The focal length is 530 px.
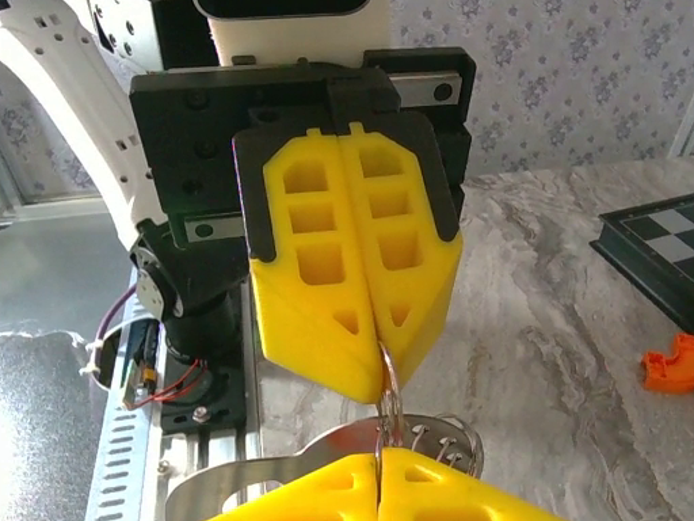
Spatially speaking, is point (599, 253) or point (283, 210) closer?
point (283, 210)

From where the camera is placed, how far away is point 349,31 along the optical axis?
15.6 centimetres

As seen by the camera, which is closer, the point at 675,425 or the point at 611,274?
the point at 675,425

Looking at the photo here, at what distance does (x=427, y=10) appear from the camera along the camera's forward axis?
0.664 metres

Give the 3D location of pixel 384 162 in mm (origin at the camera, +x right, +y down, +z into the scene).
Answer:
(10, -25, 137)

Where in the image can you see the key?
(241, 475)

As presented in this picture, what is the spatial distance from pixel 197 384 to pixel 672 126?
32.71 inches

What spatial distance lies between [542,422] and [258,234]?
0.400 metres

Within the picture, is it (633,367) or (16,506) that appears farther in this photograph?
(633,367)

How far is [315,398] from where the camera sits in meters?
0.467

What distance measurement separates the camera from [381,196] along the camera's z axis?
13.0 centimetres

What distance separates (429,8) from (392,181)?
2.018 feet

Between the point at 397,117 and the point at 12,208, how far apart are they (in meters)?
0.722

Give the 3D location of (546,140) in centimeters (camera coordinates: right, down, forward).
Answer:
(31.2, -18.7, 81.6)

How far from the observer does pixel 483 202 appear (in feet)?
2.322

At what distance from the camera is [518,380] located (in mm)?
478

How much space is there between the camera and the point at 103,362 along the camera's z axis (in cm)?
50.4

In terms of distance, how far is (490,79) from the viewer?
2.414 ft
